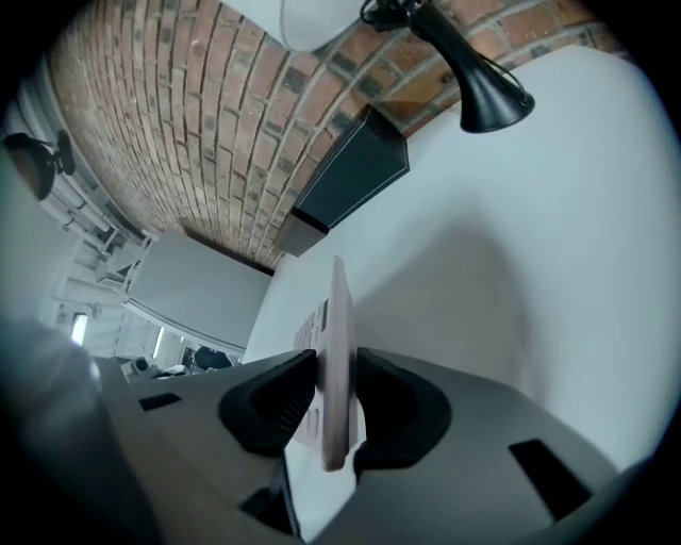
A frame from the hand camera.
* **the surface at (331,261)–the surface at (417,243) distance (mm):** 168
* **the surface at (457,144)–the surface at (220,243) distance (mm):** 1212
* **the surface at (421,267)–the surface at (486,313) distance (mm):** 63
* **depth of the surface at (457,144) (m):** 0.135
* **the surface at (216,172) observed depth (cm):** 40.0
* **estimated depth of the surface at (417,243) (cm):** 14.2
